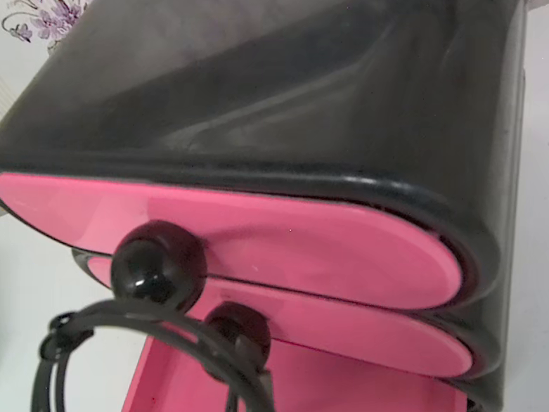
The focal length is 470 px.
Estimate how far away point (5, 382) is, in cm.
35.0
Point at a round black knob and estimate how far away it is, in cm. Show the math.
Position in the image: (157, 270)
Edges: (115, 253), (205, 274)
Size in pixels = sqrt((205 - 115)**2 + (274 - 253)**2) = 92 px
Physical size ~ 2.9 cm
Distance from the camera = focal length * physical size / size in pixels = 470 * 2.9 / 92 = 14.8 cm
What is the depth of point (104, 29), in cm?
19.2
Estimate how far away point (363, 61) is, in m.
0.128
